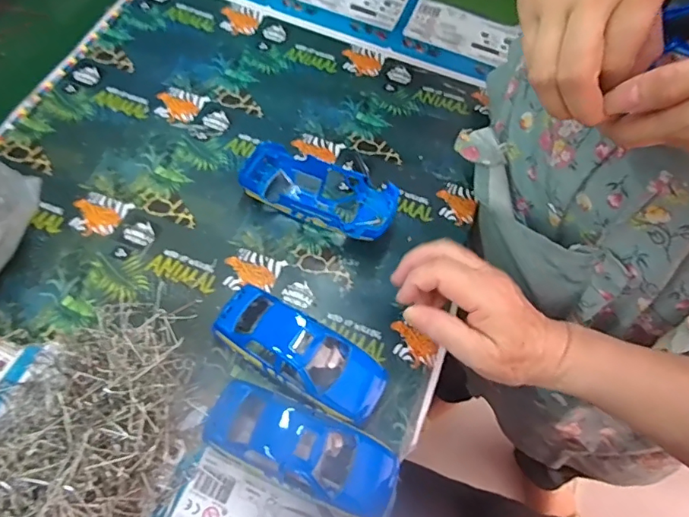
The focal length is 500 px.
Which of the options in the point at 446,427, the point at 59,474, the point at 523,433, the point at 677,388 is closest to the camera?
the point at 59,474

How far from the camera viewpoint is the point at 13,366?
35.7 centimetres

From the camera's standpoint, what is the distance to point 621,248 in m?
0.37

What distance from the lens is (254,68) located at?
1.713 ft

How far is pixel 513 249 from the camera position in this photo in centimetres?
41.2

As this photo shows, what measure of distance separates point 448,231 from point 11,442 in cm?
36.7

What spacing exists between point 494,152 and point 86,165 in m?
0.36

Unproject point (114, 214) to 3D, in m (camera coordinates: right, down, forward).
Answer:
(-0.201, -0.038, 0.425)

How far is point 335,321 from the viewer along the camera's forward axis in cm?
39.7

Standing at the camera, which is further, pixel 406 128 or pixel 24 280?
pixel 406 128

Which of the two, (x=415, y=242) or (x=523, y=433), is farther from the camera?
(x=523, y=433)

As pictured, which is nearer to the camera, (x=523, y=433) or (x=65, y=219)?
(x=65, y=219)

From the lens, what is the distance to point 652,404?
1.071 ft

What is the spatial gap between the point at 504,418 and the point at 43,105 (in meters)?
0.62

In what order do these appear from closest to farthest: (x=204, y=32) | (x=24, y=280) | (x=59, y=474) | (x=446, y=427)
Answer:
1. (x=59, y=474)
2. (x=24, y=280)
3. (x=204, y=32)
4. (x=446, y=427)

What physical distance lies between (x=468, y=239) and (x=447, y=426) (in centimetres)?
71.3

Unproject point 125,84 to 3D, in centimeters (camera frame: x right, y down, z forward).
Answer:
(-22.2, -17.7, 49.5)

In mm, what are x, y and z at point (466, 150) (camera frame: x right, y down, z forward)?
(100, -90, 421)

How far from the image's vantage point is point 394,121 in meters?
0.51

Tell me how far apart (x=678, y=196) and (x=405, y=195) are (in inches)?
8.23

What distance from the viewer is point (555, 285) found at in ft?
1.32

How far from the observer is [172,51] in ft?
1.72

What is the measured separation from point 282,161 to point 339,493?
27.5 cm
